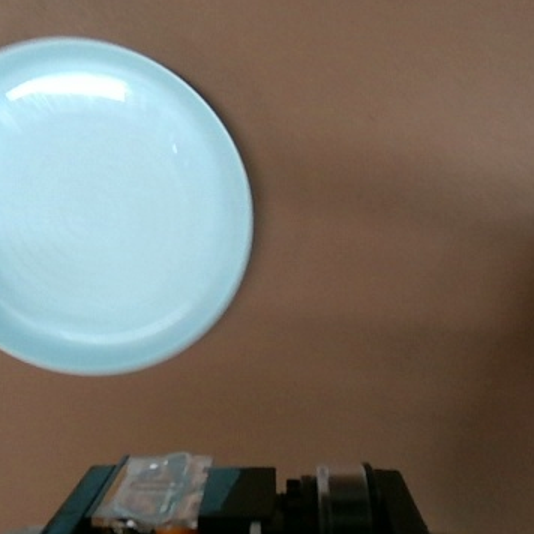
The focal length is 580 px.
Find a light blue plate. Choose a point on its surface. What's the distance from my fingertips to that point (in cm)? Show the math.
Where the fingertips would meet: pixel (244, 511), depth ≈ 16.4 cm
Light blue plate: pixel (81, 203), depth ≈ 33.2 cm
Forward = object depth - fingertip depth = 33.2 - 16.4 = 16.8 cm
Right of the fingertips ≈ -10.3 cm
Down from the fingertips ≈ -11.3 cm
Distance = sqrt(forward^2 + right^2 + down^2) = sqrt(16.8^2 + (-10.3)^2 + (-11.3)^2) = 22.7 cm
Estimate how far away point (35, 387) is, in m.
0.367
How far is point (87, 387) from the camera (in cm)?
37.1
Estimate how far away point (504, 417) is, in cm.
40.9
